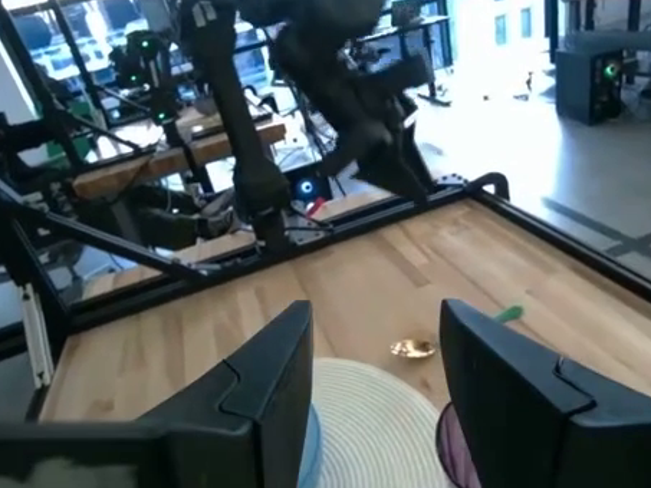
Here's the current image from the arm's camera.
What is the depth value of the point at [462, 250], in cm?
70.3 cm

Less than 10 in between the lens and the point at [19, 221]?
no

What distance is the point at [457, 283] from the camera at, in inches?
25.1 in

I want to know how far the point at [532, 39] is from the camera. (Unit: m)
4.567 m

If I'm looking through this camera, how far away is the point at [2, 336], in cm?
75.7 cm

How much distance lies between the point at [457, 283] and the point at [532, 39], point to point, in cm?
483.1 cm

